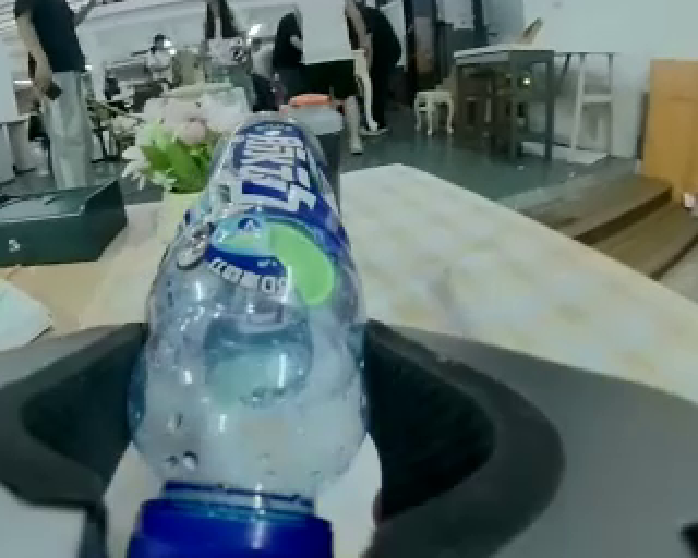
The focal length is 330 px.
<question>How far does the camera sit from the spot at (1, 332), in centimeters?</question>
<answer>about 20.5 cm</answer>
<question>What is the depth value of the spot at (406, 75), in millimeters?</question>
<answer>about 4683 mm</answer>
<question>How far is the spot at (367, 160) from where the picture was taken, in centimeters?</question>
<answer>about 247.7 cm</answer>
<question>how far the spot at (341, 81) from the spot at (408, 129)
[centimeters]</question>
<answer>about 115.4 cm</answer>
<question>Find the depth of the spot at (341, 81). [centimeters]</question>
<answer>about 253.0 cm</answer>
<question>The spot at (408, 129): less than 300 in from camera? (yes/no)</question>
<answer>yes</answer>
